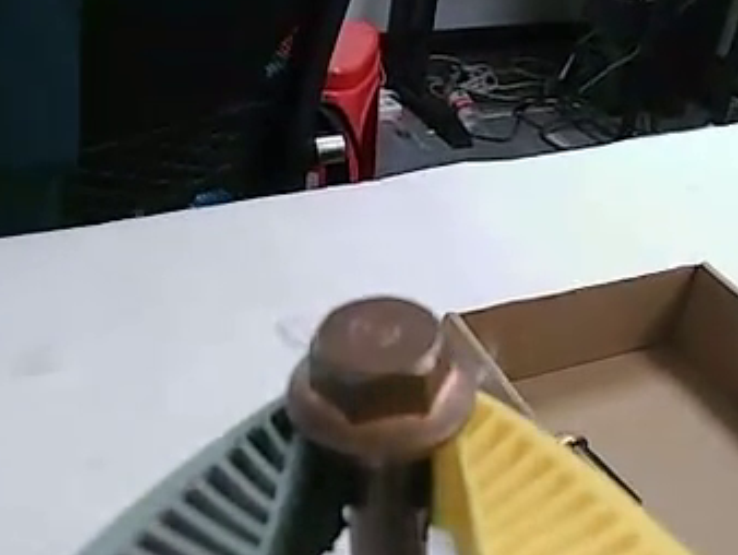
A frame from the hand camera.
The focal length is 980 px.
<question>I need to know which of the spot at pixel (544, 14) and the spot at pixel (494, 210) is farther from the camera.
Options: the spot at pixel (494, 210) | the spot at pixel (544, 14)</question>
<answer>the spot at pixel (544, 14)</answer>
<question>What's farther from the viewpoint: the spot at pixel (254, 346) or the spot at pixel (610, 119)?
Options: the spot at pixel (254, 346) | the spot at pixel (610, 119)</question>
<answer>the spot at pixel (610, 119)</answer>
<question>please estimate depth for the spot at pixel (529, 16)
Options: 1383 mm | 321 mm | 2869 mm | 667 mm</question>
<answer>2869 mm</answer>
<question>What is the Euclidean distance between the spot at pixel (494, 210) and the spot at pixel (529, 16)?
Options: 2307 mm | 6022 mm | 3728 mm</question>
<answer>2307 mm</answer>
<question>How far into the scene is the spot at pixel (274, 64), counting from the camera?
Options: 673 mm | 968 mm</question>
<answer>968 mm</answer>
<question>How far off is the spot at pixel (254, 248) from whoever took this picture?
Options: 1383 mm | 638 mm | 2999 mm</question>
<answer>638 mm</answer>
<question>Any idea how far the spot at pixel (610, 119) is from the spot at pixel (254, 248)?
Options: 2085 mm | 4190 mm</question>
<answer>2085 mm</answer>
